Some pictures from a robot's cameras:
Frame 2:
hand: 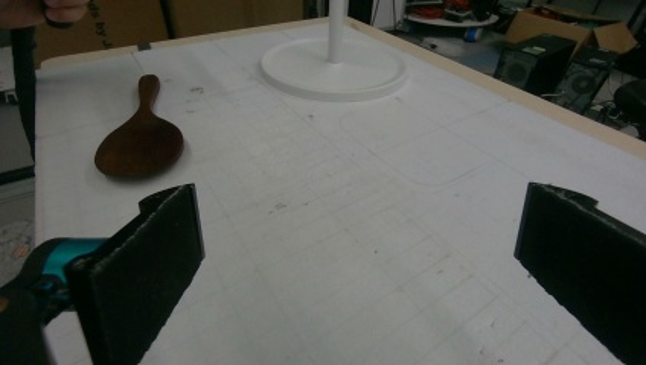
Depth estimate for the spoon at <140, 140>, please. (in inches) 12.1
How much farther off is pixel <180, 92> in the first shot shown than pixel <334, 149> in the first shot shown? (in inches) 3.4
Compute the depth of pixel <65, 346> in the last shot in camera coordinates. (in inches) 6.9
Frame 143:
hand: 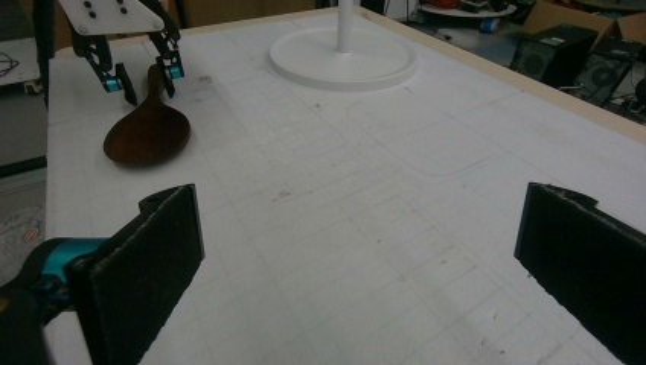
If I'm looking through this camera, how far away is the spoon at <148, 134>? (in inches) 11.9
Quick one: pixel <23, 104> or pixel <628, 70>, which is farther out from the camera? pixel <23, 104>
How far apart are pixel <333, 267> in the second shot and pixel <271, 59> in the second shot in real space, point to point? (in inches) 12.7
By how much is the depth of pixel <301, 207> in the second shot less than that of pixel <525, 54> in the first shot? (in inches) 45.5
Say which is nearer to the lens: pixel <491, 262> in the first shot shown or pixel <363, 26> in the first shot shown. pixel <491, 262> in the first shot shown
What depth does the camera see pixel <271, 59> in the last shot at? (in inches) 17.2
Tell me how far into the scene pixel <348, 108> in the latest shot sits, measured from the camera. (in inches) 14.3
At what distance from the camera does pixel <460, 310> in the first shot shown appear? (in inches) 7.7
